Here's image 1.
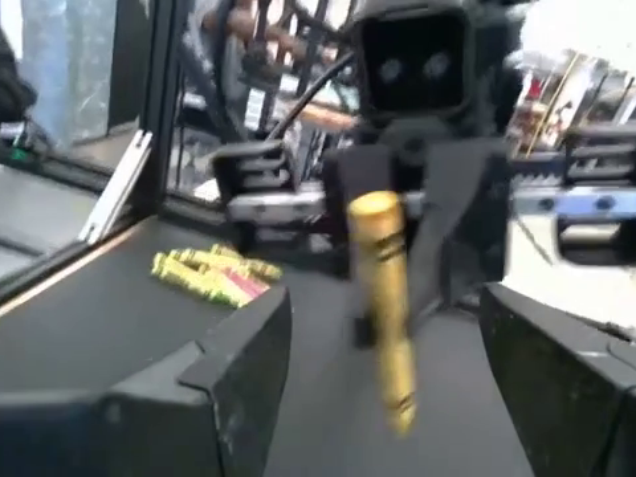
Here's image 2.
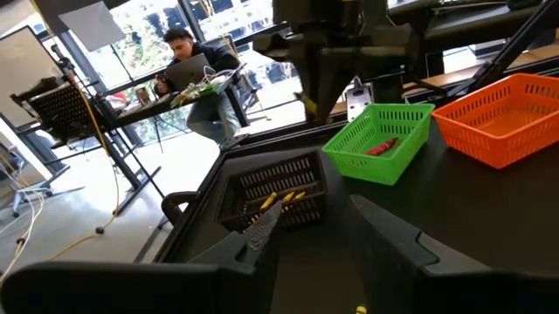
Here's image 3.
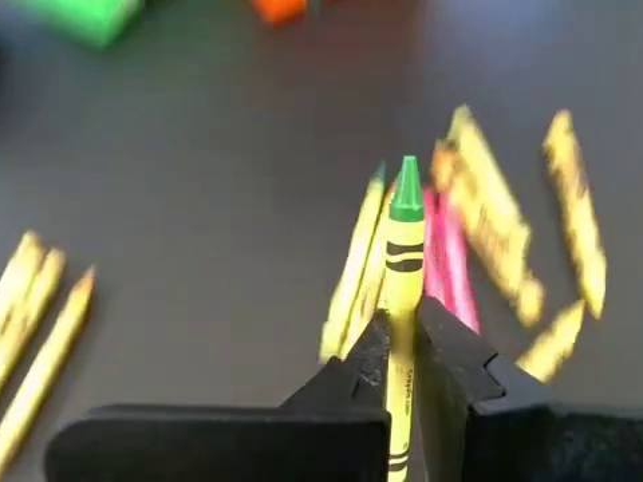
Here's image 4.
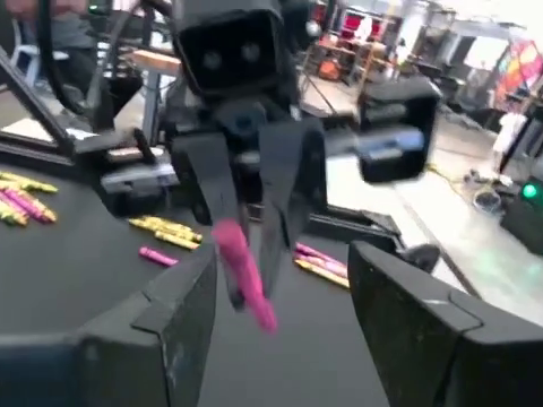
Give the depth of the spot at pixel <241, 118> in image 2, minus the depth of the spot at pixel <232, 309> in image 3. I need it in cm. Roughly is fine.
203 centimetres

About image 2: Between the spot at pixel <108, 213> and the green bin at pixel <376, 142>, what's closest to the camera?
the green bin at pixel <376, 142>

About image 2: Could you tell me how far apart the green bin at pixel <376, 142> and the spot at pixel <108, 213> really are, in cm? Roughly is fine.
roughly 268 centimetres

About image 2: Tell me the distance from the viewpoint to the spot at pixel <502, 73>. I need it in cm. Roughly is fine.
roughly 46 centimetres

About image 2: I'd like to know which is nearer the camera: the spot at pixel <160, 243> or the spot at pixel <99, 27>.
the spot at pixel <160, 243>

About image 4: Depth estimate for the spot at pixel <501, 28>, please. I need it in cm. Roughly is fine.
roughly 419 centimetres

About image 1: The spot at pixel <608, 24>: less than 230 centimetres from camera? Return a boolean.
false

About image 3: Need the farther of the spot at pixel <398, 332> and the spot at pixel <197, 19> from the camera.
the spot at pixel <197, 19>

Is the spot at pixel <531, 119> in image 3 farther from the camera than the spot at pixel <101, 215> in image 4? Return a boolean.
false

